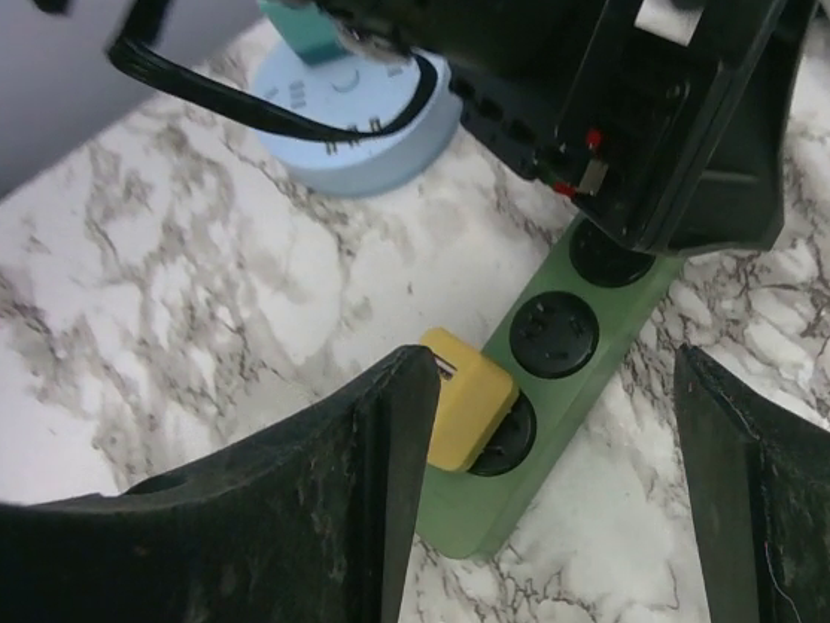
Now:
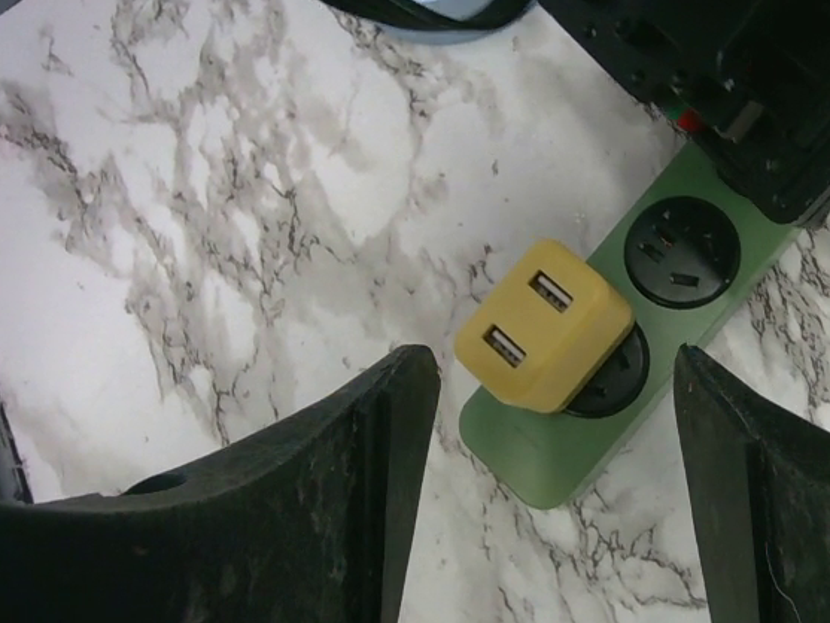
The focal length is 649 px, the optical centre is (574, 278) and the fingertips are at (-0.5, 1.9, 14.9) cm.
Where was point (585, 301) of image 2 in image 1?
[465, 368]
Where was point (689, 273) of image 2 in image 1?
[560, 349]
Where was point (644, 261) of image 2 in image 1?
[526, 345]
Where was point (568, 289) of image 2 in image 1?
[452, 362]
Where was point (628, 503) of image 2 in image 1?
[537, 552]
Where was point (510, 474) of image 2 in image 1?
[430, 533]
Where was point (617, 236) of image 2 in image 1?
[503, 328]
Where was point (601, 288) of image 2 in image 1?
[476, 359]
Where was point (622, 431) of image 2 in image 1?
[519, 487]
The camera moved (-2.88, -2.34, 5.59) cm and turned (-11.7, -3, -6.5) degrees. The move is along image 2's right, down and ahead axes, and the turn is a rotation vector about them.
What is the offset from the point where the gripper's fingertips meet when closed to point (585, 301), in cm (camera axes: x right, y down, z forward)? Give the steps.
In image 1: (465, 368)
Lens distortion: small
With the camera's turn undone = (465, 368) rotated by (11.7, 3, 6.5) degrees = (498, 224)
Disparity in x = 498 - 585 = -87 px
Pixels from centre = 498 - 574 = -76 px
Depth = (focal length * move right - pixels from centre * move ahead) / disparity = (649 * (-2.88) - (-76) * 5.59) / (-87) = (-1869.12 - (-424.84)) / (-87) = -1444.28 / (-87) = 16.6 cm
Right of the camera = (x - centre x) * depth / focal length = (585 - 574) * 16.6 / 649 = 0.3 cm
Down from the camera = (y - centre y) * depth / focal length = (301 - 278) * 16.6 / 649 = 0.6 cm
Offset = (right, down, depth) - fingertips = (0.3, 0.6, 16.6) - (-0.5, 1.9, 14.9) = (0.8, -1.3, 1.7) cm
Would the fingertips close on that exact spot? no
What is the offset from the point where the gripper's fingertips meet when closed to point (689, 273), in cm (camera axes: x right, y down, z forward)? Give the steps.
In image 1: (560, 349)
Lens distortion: small
With the camera's turn undone = (560, 349) rotated by (11.7, 3, 6.5) degrees = (594, 216)
Disparity in x = 594 - 689 = -95 px
Pixels from centre = 594 - 574 = 20 px
Depth = (focal length * move right - pixels from centre * move ahead) / disparity = (649 * (-2.88) - 20 * 5.59) / (-95) = (-1869.12 - 111.8) / (-95) = -1980.92 / (-95) = 20.9 cm
Right of the camera = (x - centre x) * depth / focal length = (689 - 574) * 20.9 / 649 = 3.7 cm
Down from the camera = (y - centre y) * depth / focal length = (273 - 278) * 20.9 / 649 = -0.2 cm
Offset = (right, down, depth) - fingertips = (3.7, -0.2, 20.9) - (-0.5, 1.9, 14.9) = (4.2, -2.1, 6.0) cm
Would the fingertips close on that exact spot? no
